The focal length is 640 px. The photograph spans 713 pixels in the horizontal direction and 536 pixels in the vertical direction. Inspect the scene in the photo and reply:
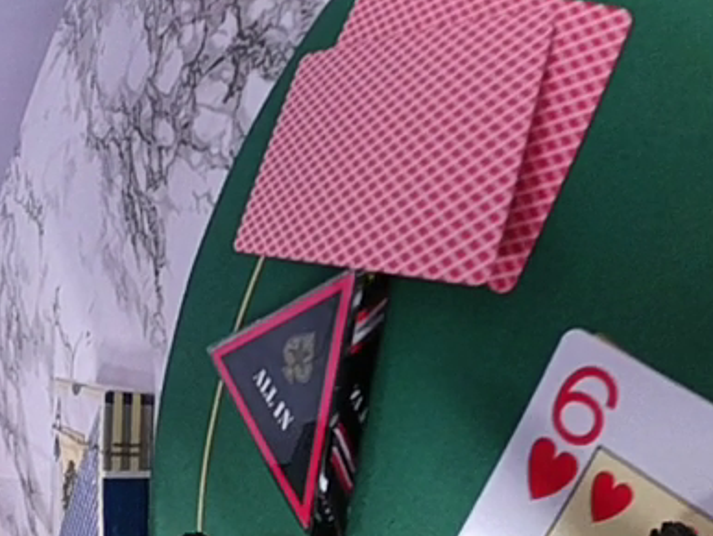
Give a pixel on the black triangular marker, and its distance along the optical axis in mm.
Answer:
(296, 392), 150 mm

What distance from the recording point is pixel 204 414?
0.20m

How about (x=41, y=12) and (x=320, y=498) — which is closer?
(x=320, y=498)

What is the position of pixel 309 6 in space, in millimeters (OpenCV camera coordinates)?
(-17, -85, 197)

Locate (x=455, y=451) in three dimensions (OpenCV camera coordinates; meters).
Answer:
(0.020, 0.038, 0.127)

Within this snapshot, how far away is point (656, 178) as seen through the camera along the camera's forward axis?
10.4 cm

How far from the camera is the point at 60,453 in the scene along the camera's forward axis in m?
0.24

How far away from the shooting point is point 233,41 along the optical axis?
0.23m

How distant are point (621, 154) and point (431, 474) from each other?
76 millimetres

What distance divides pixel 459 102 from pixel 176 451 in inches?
5.86

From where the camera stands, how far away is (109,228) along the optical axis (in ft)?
0.94

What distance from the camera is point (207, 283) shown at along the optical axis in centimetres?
20.6

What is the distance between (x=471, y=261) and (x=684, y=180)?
0.04 meters

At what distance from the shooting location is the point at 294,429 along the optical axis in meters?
0.15

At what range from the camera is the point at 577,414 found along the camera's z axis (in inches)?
4.29

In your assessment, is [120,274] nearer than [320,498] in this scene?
No

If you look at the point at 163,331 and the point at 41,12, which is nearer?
the point at 163,331

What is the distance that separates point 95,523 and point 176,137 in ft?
0.50
